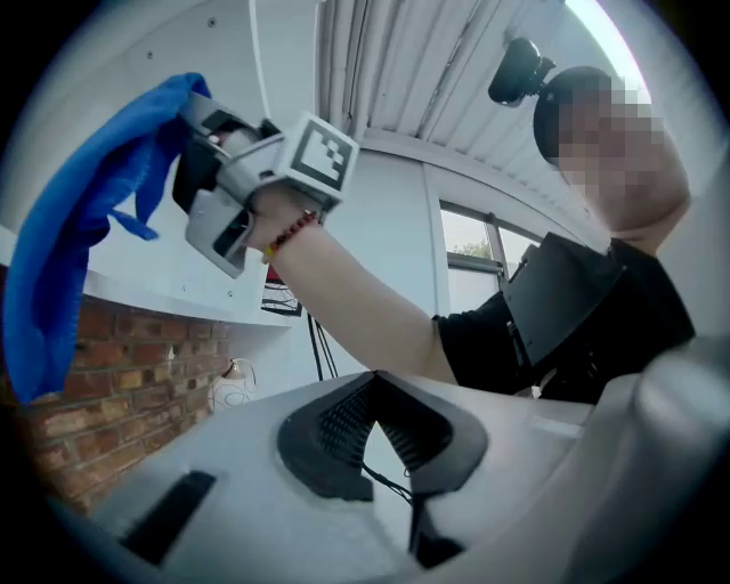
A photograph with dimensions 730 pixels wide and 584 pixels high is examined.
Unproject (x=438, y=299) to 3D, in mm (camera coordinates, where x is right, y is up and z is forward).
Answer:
(439, -57, 1045)

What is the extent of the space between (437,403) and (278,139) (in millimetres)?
199

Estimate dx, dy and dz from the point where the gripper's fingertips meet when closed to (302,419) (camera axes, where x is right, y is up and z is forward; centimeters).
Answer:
(-3.4, 0.2, -5.4)

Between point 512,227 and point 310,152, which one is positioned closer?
point 310,152

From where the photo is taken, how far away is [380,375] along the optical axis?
9.8 centimetres

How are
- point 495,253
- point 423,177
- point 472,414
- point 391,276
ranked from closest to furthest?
point 472,414, point 391,276, point 423,177, point 495,253

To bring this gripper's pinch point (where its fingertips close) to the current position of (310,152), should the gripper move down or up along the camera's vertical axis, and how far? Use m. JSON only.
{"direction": "up", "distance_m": 0.166}

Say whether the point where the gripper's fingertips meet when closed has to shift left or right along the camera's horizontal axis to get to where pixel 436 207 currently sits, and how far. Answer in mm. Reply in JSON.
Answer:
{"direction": "right", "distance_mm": 523}

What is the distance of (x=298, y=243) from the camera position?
149mm

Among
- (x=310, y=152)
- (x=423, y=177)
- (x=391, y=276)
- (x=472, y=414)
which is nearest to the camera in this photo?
(x=472, y=414)

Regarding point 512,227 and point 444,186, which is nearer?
point 444,186

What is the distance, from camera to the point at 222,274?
294 mm

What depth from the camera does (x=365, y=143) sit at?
1.159 metres

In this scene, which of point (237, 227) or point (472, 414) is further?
point (237, 227)

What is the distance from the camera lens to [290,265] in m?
0.149

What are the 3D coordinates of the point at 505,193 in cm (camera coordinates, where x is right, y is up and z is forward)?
(147.8, 105.2, 142.7)

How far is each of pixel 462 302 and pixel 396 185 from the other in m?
1.137

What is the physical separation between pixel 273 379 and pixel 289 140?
2.169ft

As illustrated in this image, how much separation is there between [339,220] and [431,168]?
1.079m

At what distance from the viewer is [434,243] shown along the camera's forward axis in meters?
1.143

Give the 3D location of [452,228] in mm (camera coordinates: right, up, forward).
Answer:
(861, 641, 1630)

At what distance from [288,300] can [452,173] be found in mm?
1751

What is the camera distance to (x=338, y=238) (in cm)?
102.8

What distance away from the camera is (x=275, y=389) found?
515mm

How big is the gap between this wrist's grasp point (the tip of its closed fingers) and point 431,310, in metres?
0.997

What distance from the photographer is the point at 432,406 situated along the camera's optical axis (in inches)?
2.51

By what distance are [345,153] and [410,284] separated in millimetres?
954
